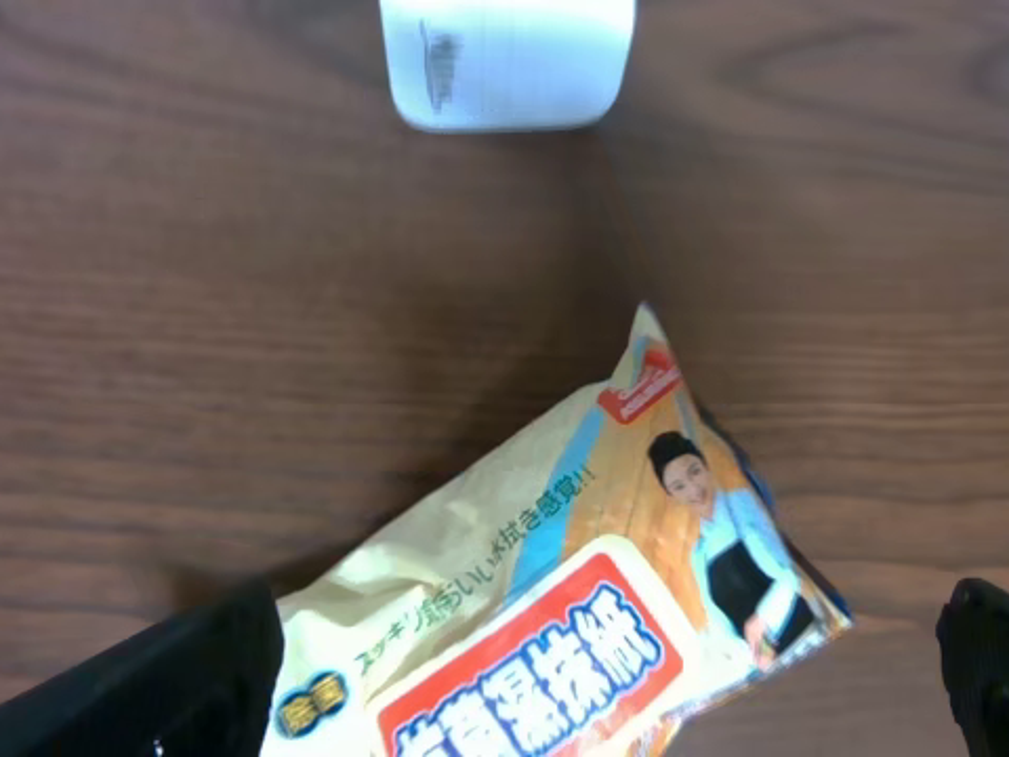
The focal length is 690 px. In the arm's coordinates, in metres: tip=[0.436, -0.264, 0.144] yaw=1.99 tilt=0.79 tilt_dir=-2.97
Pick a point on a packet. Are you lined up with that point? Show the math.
Packet: at (583, 596)
Where the gripper would land if it went straight down: (513, 605)
Error right in the picture ~ 0.019 m
Error up in the picture ~ 0.003 m
Picture right, in the arm's axes = (cos(yaw), sin(yaw)) = (cos(1.99), sin(1.99)) = (-0.407, 0.913)
Picture up, in the arm's axes = (-sin(yaw), cos(yaw)) = (-0.913, -0.407)
Move = error right * picture right + error up * picture up = 0.019 * (-0.407, 0.913) + 0.003 * (-0.913, -0.407) = (-0.010, 0.016) m
Target = tip + move = (0.436, -0.264) + (-0.010, 0.016) = (0.426, -0.248) m
Distance to move = sqrt((-0.010)**2 + 0.016**2) = 0.019 m
Lined up (within 0.02 m)? 0.019 < 0.02, so yes
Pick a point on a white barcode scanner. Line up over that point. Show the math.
White barcode scanner: at (503, 64)
Where the gripper would land if it went straight down: (513, 605)
Error right in the picture ~ -0.012 m
Error up in the picture ~ 0.184 m
Picture right, in the arm's axes = (cos(yaw), sin(yaw)) = (cos(1.99), sin(1.99)) = (-0.407, 0.913)
Picture up, in the arm's axes = (-sin(yaw), cos(yaw)) = (-0.913, -0.407)
Move = error right * picture right + error up * picture up = -0.012 * (-0.407, 0.913) + 0.184 * (-0.913, -0.407) = (-0.163, -0.086) m
Target = tip + move = (0.436, -0.264) + (-0.163, -0.086) = (0.273, -0.350) m
Distance to move = sqrt((-0.163)**2 + (-0.086)**2) = 0.184 m
Lined up already (within 0.02 m)? 0.184 >= 0.02, so no
